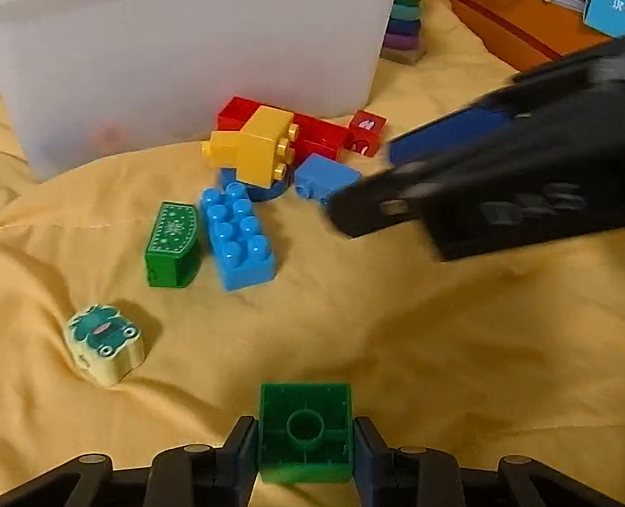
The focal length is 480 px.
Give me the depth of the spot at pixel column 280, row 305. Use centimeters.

around 19.5 centimeters

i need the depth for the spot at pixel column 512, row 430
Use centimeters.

around 15.7 centimeters

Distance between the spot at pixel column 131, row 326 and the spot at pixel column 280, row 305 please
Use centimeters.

around 6.1 centimeters

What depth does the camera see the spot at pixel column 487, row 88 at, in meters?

around 0.359 meters

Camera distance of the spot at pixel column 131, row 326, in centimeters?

around 16.8 centimeters

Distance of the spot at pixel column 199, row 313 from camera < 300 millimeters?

yes

